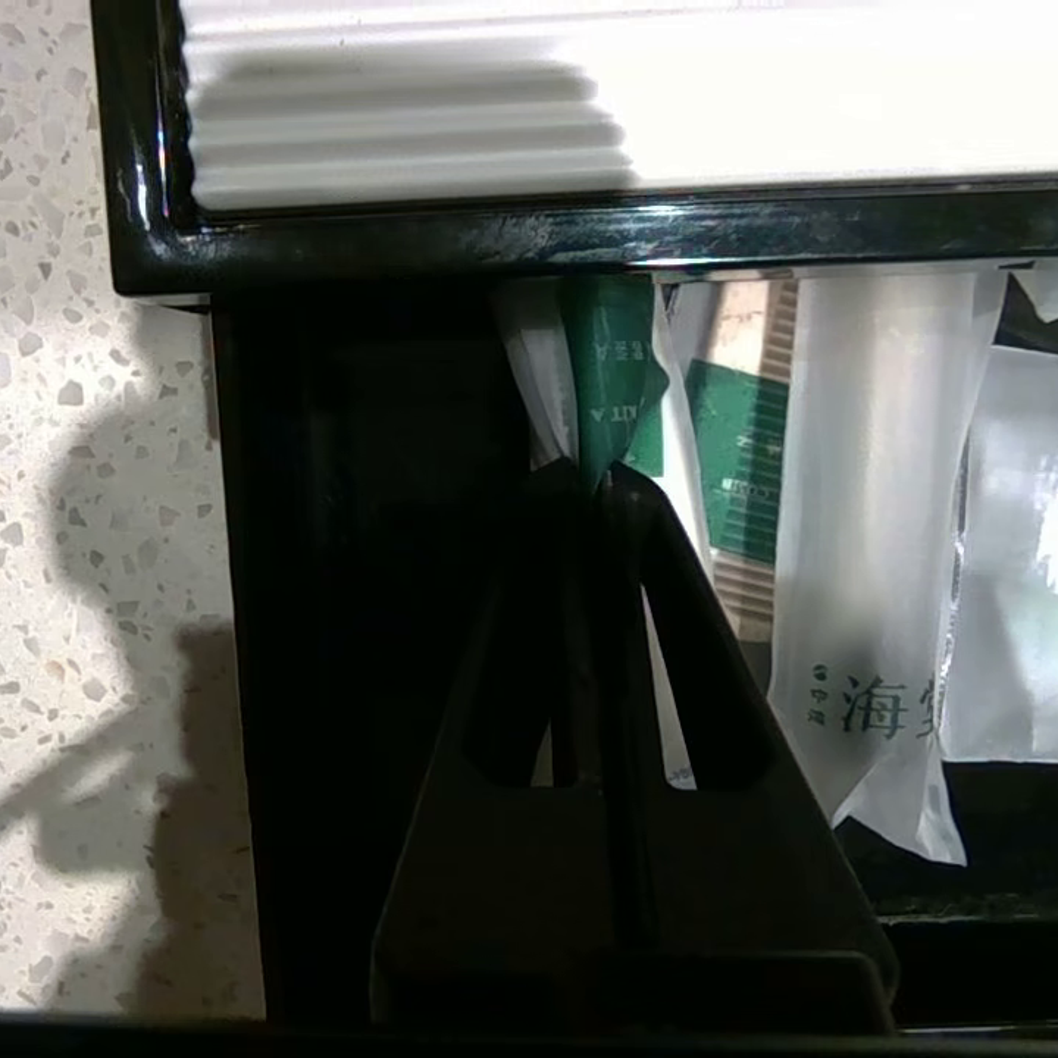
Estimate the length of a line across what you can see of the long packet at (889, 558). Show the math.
Actual size ≈ 2.9 cm
Edges: (776, 550), (958, 564)
Size in pixels = √((958 − 776)² + (564 − 550)²) = 183 px
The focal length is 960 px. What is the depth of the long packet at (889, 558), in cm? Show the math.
Depth = focal length × actual size / size in pixels = 960 × 2.9 / 183 = 15.2 cm
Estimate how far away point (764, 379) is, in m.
0.150
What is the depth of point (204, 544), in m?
0.179
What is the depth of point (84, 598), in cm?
18.0
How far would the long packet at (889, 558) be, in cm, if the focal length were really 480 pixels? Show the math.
Depth = focal length × actual size / size in pixels = 480 × 2.9 / 183 = 7.6 cm
